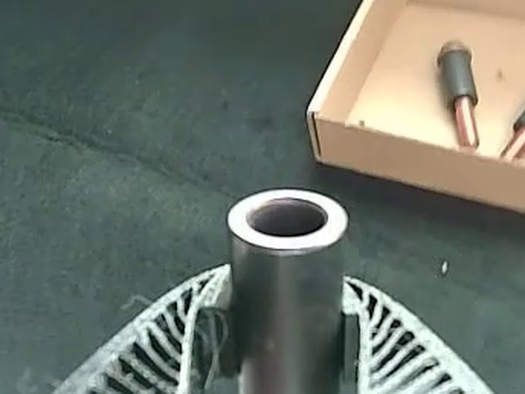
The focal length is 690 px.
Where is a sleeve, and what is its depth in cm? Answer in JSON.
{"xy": [287, 303], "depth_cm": 11.4}
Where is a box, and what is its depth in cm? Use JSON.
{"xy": [350, 106], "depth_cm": 39.7}
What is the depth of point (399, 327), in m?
0.115
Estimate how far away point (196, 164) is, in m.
0.398
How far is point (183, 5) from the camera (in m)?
0.491
